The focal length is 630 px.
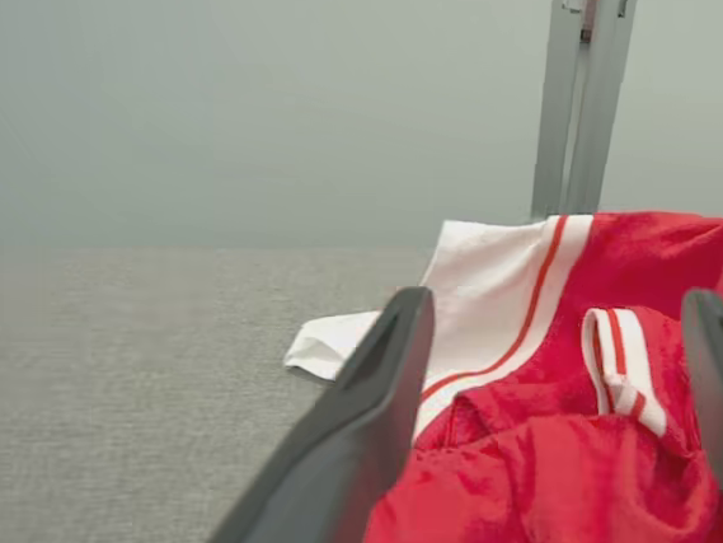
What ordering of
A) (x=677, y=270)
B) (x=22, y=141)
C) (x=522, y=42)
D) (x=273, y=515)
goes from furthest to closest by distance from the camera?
(x=22, y=141), (x=522, y=42), (x=677, y=270), (x=273, y=515)

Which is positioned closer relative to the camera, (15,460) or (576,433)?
(576,433)

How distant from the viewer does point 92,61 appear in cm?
63.8

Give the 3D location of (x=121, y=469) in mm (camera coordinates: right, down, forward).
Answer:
(-83, 71, 250)

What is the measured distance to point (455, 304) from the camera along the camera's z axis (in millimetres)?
252

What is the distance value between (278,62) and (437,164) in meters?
0.179

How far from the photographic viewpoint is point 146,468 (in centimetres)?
24.9

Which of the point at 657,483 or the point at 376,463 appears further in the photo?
the point at 657,483

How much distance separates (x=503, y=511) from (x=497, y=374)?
8.2 cm

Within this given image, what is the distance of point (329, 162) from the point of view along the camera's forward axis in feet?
2.203

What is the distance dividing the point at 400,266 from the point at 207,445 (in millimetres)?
154

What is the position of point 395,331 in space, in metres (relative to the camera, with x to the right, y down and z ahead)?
(0.005, 0.009, 0.096)

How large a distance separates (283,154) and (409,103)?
13.8 centimetres

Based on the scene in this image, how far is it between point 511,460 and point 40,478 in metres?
0.170

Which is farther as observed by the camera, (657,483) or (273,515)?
(657,483)

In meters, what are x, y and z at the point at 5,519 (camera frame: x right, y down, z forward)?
(-0.114, 0.082, 0.237)

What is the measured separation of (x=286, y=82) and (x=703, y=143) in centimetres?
43.8

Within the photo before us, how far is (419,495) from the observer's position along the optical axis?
0.174m

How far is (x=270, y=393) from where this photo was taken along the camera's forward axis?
27.6cm

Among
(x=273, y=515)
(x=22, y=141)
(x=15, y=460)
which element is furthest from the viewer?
(x=22, y=141)

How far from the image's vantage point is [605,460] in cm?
17.2

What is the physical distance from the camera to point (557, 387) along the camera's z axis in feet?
0.736

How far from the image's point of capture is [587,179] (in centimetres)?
65.3
